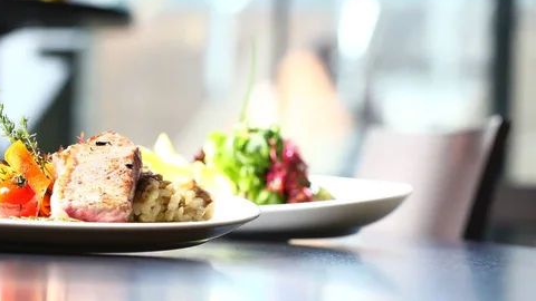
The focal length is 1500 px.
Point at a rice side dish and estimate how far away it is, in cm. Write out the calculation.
Pixel: (171, 201)
Opposite edges: (135, 197), (213, 205)
Span in pixels = √((213 - 135)² + (205 - 197)²) = 78 px
Physical span ≈ 4.8 cm
Distance from the camera = focal length × physical span / span in pixels = 1500 × 4.8 / 78 = 92.3 cm
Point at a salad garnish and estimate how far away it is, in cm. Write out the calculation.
Pixel: (259, 159)
Opposite edges: (220, 130), (299, 201)
Span in pixels = √((299 - 220)² + (201 - 130)²) = 106 px
Physical span ≈ 7.8 cm
Distance from the camera = focal length × physical span / span in pixels = 1500 × 7.8 / 106 = 110.4 cm
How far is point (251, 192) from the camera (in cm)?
110.9
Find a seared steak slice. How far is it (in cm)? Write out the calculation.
Pixel: (96, 180)
Opposite edges: (51, 216), (134, 144)
Span in pixels = √((134 - 51)² + (216 - 144)²) = 110 px
Physical span ≈ 6.6 cm
Distance from the camera = focal length × physical span / span in pixels = 1500 × 6.6 / 110 = 90.0 cm
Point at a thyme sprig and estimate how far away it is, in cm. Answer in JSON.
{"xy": [11, 125], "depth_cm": 95.9}
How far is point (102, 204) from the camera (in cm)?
88.6
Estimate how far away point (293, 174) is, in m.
1.098
